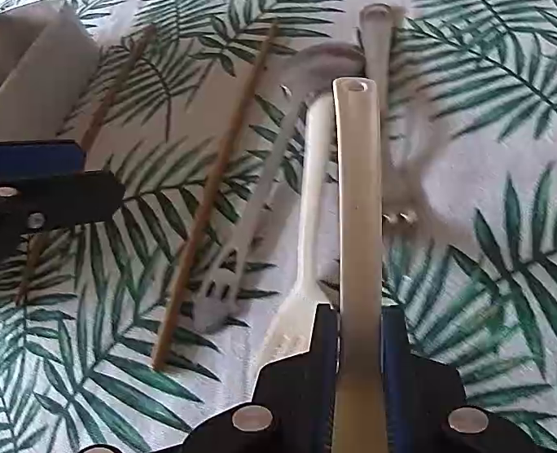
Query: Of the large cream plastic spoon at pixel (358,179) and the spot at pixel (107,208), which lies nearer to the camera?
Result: Pretty sure it's the large cream plastic spoon at pixel (358,179).
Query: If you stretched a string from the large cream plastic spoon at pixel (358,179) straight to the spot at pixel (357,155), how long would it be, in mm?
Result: Estimated: 7 millimeters.
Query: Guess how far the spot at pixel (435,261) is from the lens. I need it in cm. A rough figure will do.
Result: I'd estimate 18 centimeters.
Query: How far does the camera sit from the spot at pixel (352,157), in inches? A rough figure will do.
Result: Around 5 inches.
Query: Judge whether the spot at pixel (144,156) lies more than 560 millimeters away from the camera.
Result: no
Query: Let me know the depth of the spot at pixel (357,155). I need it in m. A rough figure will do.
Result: Maybe 0.13 meters.
